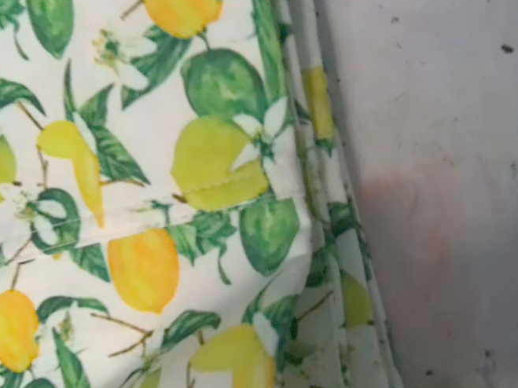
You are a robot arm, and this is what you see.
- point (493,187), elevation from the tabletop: 0.0 cm
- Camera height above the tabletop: 13.1 cm
